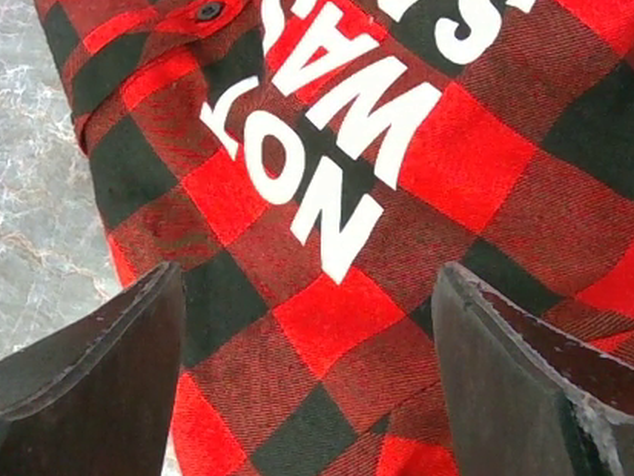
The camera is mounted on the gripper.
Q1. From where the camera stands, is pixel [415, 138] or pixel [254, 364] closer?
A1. pixel [415, 138]

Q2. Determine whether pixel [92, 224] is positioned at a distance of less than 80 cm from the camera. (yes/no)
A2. Yes

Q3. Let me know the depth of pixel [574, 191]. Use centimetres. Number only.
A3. 19.9

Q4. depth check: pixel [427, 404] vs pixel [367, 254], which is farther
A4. pixel [367, 254]

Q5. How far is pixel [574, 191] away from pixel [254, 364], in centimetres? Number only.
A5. 12.1

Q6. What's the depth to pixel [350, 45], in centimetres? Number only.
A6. 22.9

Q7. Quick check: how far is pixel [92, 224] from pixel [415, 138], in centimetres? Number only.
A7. 18.2

